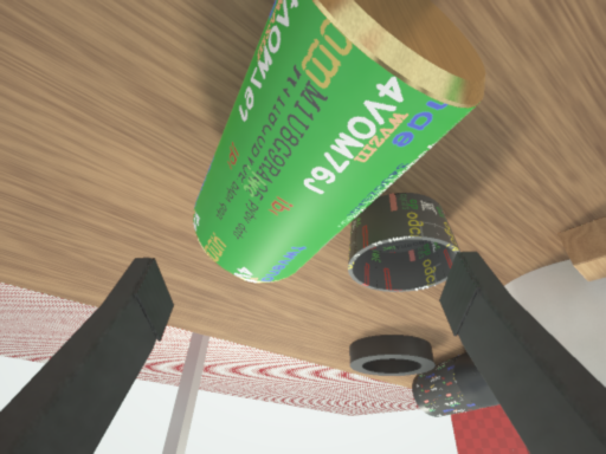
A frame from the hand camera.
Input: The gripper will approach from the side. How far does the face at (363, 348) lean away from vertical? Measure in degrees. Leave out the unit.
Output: 0
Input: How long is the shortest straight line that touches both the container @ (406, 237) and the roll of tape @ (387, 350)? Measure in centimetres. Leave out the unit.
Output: 19.3
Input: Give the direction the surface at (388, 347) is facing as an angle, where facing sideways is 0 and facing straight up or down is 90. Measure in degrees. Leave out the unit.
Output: 0
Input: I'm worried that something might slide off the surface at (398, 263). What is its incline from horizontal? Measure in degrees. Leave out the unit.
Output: 84
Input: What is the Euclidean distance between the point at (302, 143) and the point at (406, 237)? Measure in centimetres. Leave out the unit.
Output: 10.4
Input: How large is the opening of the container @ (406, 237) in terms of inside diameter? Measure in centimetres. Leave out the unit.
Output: 6.2
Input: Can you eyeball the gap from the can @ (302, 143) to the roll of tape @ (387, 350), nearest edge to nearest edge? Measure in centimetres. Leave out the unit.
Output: 26.2
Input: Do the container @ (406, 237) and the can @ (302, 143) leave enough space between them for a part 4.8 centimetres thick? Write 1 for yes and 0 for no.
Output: 0
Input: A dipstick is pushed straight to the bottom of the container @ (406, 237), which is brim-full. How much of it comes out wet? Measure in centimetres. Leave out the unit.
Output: 2.9
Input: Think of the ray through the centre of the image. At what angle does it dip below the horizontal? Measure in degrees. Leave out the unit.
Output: 36
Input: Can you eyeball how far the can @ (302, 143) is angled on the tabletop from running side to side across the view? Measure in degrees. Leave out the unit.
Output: 63
